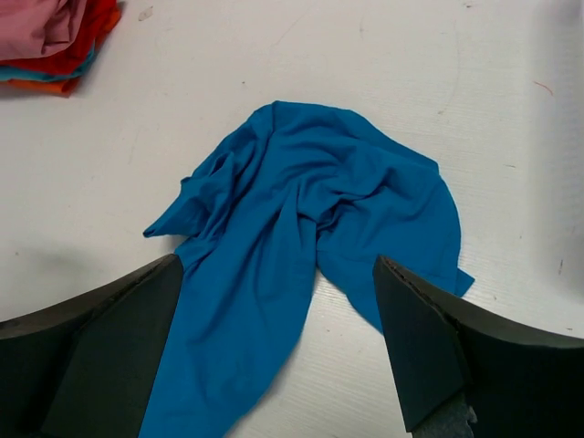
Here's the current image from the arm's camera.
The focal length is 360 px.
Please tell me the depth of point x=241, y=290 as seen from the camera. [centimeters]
approx. 37.4 cm
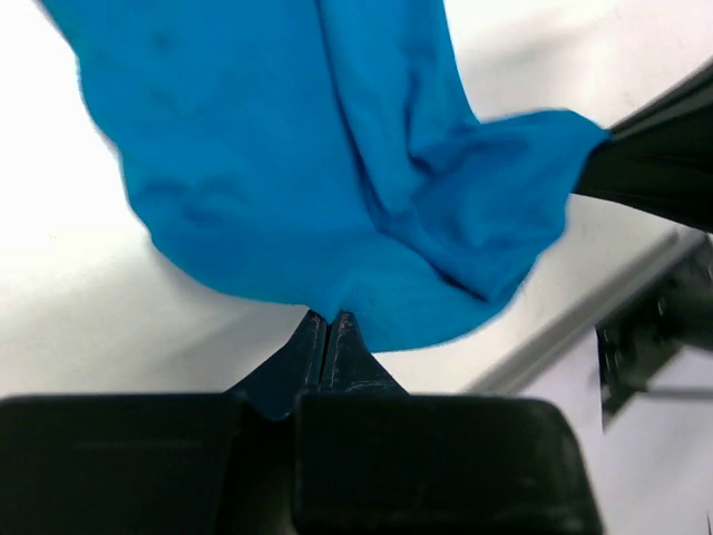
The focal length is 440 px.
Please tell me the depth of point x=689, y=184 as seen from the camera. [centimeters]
approx. 18.8 cm
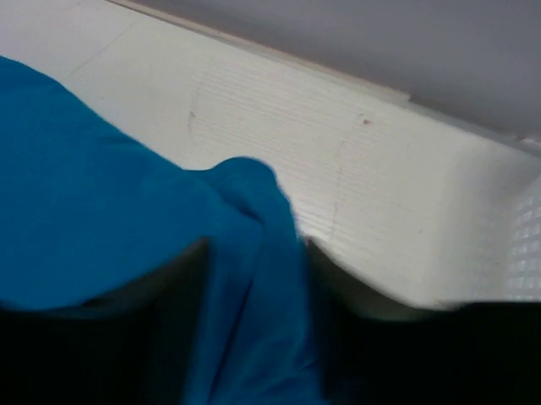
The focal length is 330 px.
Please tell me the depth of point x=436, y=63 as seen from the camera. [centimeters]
approx. 22.2 cm
